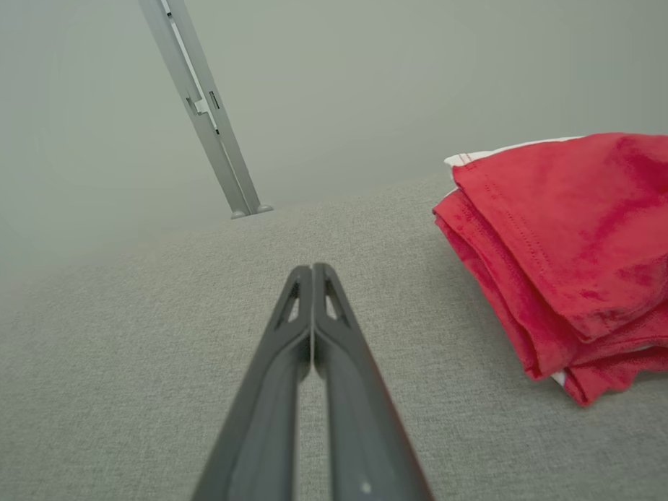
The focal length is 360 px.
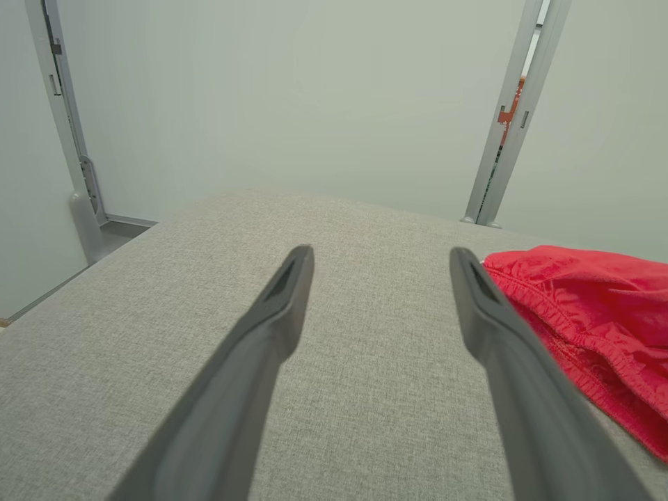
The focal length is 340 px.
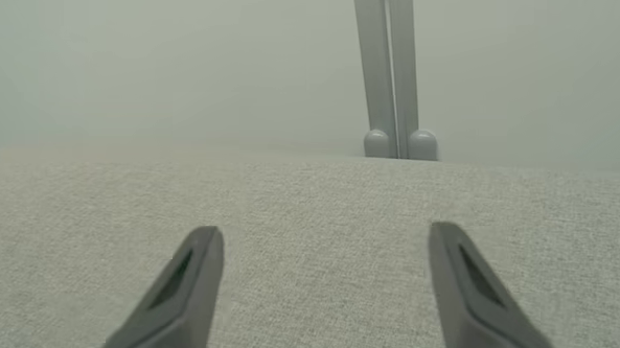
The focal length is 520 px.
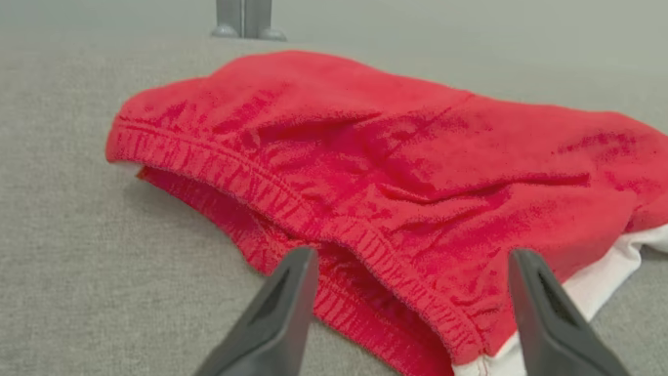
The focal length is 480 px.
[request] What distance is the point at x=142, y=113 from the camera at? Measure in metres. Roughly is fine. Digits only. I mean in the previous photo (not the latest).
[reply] 0.93
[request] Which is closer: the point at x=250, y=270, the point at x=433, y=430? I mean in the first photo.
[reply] point at x=433, y=430
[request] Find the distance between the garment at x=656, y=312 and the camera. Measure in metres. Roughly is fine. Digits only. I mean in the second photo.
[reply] 0.23
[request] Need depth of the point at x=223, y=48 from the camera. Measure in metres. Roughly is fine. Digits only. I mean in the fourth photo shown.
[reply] 0.39
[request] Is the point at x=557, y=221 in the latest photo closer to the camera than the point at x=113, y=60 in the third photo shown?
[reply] Yes.
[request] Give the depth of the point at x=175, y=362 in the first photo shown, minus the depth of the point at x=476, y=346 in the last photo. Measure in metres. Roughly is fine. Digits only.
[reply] 0.10
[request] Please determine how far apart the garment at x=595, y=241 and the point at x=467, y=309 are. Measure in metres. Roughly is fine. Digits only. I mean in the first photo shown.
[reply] 0.08
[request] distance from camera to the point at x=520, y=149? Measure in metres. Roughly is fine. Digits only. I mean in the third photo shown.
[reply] 0.70
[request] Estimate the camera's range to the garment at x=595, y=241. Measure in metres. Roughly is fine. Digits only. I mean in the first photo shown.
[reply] 0.20
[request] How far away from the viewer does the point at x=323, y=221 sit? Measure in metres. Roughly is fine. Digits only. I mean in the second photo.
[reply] 0.44
